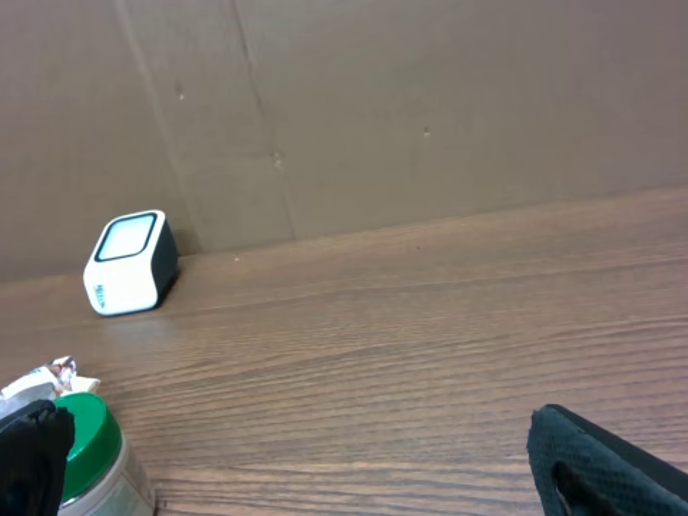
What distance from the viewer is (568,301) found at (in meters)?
0.416

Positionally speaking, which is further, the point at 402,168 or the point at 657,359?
the point at 402,168

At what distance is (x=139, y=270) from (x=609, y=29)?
1.889 ft

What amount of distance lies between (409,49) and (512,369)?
36.6cm

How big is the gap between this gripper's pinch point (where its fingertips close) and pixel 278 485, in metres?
0.237

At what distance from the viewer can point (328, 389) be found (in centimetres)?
37.2

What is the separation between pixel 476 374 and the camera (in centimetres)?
35.8

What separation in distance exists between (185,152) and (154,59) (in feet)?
0.394

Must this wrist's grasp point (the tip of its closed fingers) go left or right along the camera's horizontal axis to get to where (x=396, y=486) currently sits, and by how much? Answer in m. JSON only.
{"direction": "right", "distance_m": 0.039}

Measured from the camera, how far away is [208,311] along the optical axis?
520mm

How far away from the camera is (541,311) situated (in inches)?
16.19

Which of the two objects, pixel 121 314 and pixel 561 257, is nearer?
pixel 561 257

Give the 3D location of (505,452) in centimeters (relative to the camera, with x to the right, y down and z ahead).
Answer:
(9.9, 12.0, 29.5)

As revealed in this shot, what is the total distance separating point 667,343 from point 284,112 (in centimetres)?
45.2

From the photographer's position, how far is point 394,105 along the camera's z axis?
22.04 inches

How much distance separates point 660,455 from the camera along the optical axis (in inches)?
10.86

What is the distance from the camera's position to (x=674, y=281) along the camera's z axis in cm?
41.4

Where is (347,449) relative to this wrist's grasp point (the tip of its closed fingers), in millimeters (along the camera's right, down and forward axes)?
(9, 96, 222)

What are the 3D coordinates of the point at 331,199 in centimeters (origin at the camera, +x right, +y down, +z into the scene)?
(-1.8, -7.8, 62.4)

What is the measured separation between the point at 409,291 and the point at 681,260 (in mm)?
243

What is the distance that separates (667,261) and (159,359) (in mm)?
486

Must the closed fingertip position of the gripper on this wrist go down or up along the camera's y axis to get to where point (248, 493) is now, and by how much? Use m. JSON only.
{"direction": "down", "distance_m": 0.119}

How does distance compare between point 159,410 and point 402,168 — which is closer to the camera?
point 159,410

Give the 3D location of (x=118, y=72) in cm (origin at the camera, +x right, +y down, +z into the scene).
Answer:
(-28.9, -23.8, 57.0)

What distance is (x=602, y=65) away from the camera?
1.703 feet

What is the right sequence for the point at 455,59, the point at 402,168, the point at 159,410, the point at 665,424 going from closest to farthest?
the point at 665,424, the point at 159,410, the point at 455,59, the point at 402,168

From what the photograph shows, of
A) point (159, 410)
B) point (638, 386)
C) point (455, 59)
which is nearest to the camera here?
point (638, 386)
